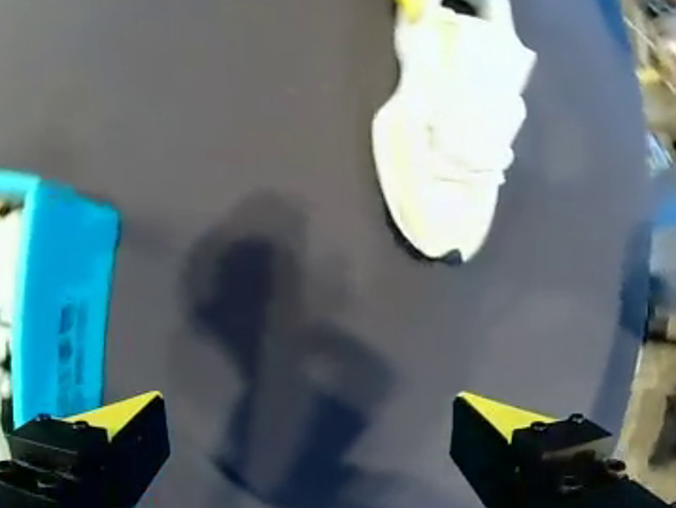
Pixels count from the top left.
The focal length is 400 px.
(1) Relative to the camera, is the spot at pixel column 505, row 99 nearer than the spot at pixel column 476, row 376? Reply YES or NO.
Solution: YES.
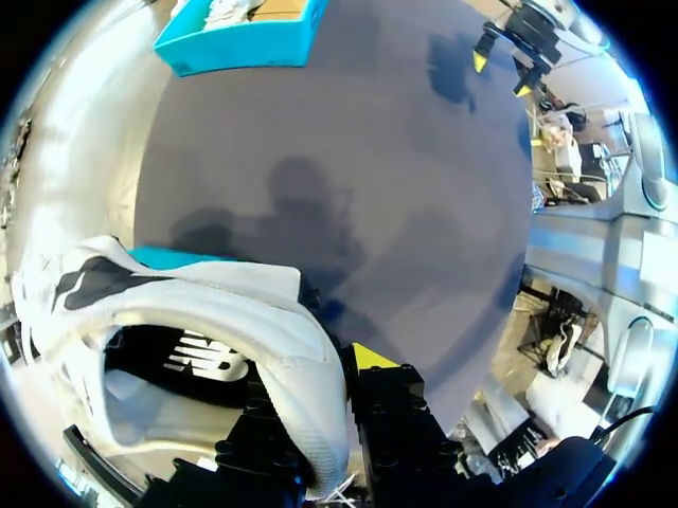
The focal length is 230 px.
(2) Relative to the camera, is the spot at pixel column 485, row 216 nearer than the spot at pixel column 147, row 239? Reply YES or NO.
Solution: NO.
